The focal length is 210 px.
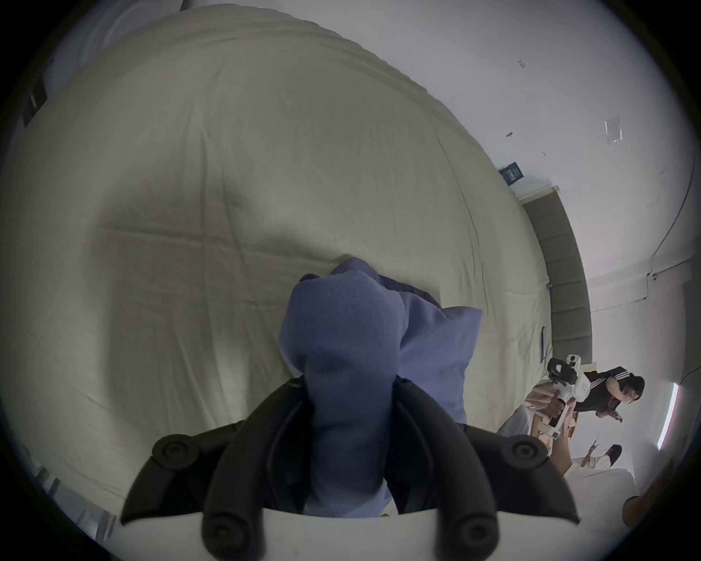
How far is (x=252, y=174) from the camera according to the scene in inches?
5.86

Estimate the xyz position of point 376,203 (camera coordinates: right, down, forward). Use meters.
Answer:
(0.029, -0.086, 0.218)

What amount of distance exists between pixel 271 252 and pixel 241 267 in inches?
1.00

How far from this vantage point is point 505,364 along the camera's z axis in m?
0.350

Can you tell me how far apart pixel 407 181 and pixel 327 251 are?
17.5cm

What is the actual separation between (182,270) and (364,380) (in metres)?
0.133

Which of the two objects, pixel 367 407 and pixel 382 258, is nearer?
pixel 367 407

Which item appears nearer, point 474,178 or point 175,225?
point 175,225

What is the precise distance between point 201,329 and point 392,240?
19.3 cm

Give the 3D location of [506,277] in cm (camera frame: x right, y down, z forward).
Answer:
(39.2, -1.0, 42.9)

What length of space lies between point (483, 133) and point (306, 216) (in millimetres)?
1169

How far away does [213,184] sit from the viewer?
0.129 m

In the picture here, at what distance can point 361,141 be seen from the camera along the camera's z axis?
23.0cm

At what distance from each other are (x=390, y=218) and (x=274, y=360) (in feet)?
0.602

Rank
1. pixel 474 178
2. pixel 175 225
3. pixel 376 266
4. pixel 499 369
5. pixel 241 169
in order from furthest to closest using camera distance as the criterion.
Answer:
pixel 474 178 > pixel 499 369 > pixel 376 266 > pixel 241 169 > pixel 175 225

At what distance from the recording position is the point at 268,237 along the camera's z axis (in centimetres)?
14.9

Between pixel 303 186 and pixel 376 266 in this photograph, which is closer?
pixel 303 186

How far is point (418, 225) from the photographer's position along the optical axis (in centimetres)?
25.1

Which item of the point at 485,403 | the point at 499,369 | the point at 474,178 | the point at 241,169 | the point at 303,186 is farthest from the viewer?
the point at 474,178

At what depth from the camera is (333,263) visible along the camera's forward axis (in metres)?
0.174

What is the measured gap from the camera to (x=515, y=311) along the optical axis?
1.436ft

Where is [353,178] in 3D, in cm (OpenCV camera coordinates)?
(0.2, -11.1, 20.7)

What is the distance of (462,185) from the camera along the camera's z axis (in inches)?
15.16
